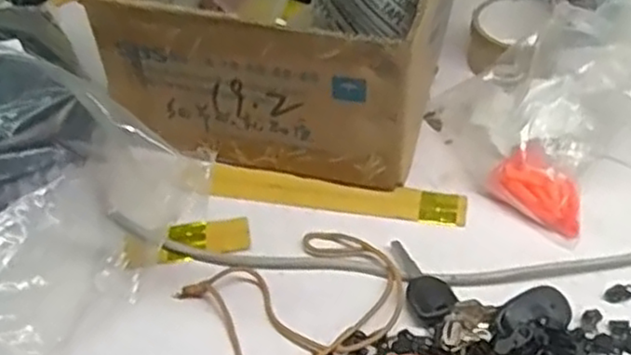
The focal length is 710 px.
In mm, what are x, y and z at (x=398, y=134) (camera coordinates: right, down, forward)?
(64, -33, 550)

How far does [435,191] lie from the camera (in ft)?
1.952

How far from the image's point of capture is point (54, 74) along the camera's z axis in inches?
18.91

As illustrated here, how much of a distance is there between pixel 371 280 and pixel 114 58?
10.73 inches

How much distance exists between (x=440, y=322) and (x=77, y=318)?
0.850ft

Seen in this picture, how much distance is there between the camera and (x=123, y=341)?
49.7 cm

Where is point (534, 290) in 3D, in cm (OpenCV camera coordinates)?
(15.7, 8.1, 50.8)

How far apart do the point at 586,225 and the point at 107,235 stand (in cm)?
37.8

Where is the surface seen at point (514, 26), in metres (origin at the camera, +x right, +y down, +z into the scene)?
(0.193, -0.146, 0.700)

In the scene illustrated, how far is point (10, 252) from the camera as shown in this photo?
0.457m

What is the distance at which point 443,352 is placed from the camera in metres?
0.476

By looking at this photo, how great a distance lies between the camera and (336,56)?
508 millimetres

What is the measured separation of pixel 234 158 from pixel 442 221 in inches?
7.14

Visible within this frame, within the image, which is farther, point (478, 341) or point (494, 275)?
point (494, 275)

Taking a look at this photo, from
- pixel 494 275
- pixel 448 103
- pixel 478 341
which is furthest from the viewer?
pixel 448 103

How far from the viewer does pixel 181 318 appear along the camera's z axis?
0.508m

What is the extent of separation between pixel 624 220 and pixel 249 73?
315 millimetres

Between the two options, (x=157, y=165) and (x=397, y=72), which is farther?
(x=157, y=165)

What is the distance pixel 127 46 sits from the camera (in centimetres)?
55.9

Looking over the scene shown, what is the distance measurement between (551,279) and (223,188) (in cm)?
26.8

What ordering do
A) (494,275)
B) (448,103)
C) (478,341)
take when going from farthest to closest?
(448,103), (494,275), (478,341)

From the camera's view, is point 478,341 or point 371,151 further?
point 371,151

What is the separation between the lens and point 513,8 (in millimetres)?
708
